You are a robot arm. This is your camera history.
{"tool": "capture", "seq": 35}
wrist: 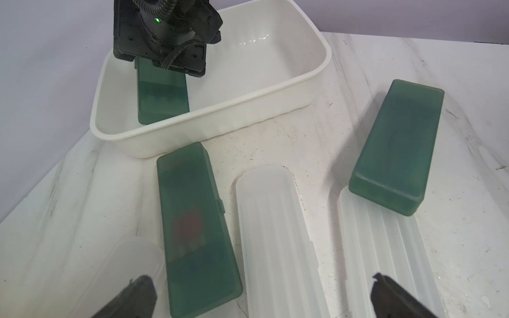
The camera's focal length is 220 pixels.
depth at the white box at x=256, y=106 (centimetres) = 31.6
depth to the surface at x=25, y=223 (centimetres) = 33.9
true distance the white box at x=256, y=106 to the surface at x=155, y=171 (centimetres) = 18.0
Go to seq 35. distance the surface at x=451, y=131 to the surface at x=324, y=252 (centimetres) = 23.9
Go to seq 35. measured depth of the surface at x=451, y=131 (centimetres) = 28.5
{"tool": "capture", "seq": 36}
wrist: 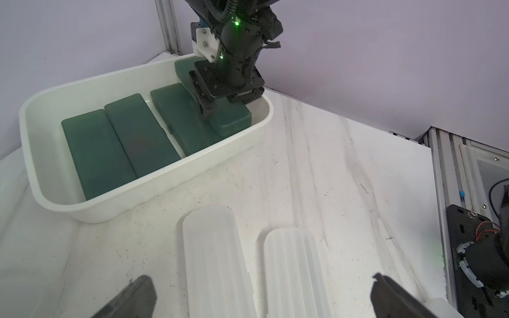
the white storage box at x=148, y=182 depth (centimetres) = 30.5
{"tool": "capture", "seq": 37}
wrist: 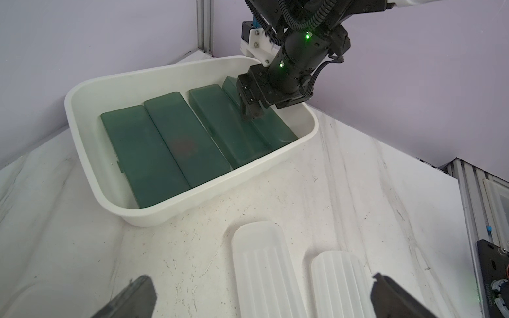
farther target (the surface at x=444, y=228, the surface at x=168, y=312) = surface at x=444, y=228
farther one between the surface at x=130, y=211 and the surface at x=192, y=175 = surface at x=192, y=175
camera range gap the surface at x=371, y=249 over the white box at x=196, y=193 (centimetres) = 6.6
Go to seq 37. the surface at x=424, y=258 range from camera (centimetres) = 34.9
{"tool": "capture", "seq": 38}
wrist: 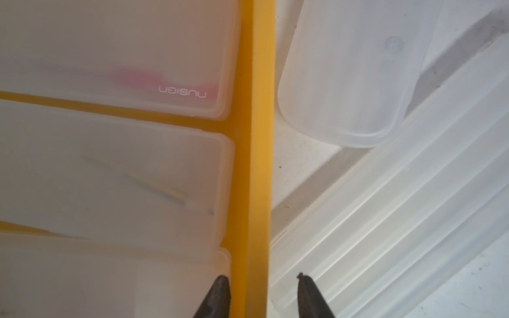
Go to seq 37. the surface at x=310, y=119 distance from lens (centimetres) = 40.8
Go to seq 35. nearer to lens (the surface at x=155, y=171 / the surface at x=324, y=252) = surface at x=324, y=252
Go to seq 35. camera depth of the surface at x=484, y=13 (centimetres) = 38.7
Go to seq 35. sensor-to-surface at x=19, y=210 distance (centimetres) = 35.5
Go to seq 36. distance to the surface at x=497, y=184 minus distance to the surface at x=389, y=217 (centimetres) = 5.6
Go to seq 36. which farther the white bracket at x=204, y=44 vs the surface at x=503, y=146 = surface at x=503, y=146
